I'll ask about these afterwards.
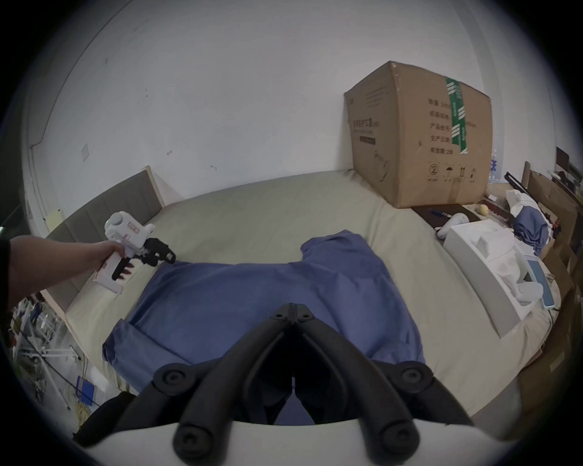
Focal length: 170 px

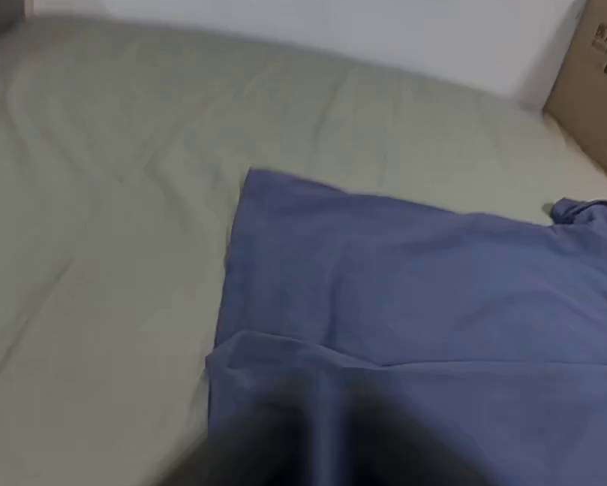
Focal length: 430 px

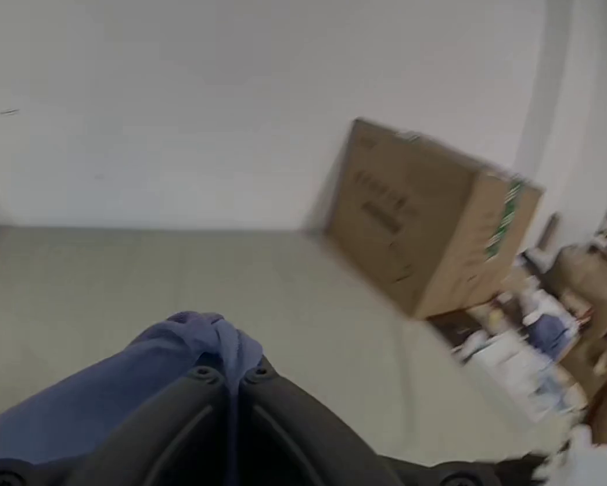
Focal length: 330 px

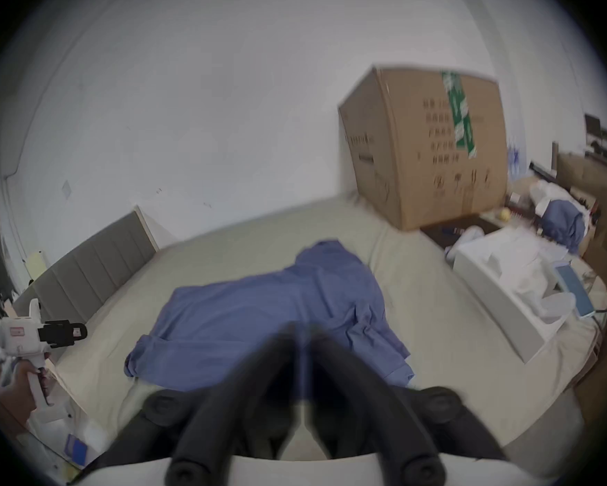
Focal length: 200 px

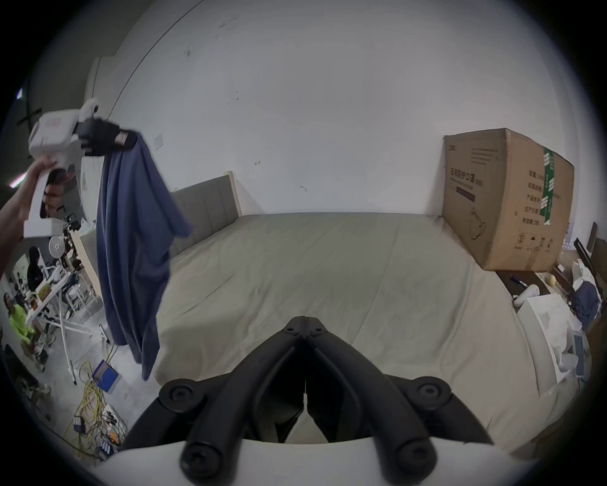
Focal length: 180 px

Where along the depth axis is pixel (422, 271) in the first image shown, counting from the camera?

approx. 287 mm

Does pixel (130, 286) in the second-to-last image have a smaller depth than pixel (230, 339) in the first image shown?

no

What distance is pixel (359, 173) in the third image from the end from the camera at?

approx. 1262 mm

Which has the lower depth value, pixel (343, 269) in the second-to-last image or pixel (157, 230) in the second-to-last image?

pixel (343, 269) in the second-to-last image

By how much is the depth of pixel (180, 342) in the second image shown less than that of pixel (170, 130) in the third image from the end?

654 mm

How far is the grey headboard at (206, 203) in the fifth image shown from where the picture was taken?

approx. 1095 mm

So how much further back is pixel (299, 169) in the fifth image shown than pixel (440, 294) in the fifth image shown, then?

approx. 740 mm

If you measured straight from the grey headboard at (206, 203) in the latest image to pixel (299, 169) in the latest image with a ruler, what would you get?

approx. 672 mm

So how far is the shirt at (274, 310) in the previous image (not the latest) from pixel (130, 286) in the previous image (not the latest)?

approx. 953 mm

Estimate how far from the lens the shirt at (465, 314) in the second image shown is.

approx. 390 mm

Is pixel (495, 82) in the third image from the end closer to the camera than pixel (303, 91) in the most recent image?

no

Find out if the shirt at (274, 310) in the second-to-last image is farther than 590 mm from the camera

no

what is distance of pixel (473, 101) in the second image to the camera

approx. 941 mm

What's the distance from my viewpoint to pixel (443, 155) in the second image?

approx. 656 mm

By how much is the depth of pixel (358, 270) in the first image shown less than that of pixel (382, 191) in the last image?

692 mm

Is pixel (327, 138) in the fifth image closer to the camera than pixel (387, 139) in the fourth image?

no

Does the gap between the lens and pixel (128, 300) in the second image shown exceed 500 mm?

no

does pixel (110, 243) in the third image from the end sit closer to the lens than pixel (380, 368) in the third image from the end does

no

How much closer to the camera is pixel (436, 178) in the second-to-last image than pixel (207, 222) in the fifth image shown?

612 mm

